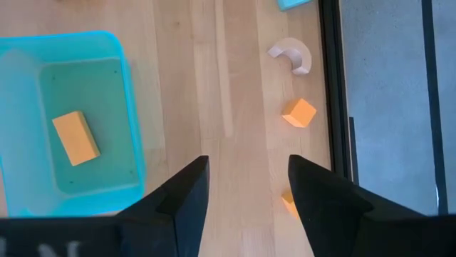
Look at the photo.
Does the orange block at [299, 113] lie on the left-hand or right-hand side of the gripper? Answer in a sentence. The side of the gripper that the orange block at [299, 113] is on is the right.
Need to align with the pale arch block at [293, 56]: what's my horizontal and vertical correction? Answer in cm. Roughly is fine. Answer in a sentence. Lining up the fingers on the pale arch block at [293, 56] means moving them 8 centimeters to the right and 3 centimeters up.
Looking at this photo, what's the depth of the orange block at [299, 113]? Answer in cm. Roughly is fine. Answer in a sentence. The camera depth at the orange block at [299, 113] is 31 centimeters.
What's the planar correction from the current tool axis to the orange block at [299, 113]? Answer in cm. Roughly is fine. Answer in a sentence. In the gripper's frame, pointing the fingers straight at the orange block at [299, 113] calls for a shift of 9 centimeters to the right and 4 centimeters down.
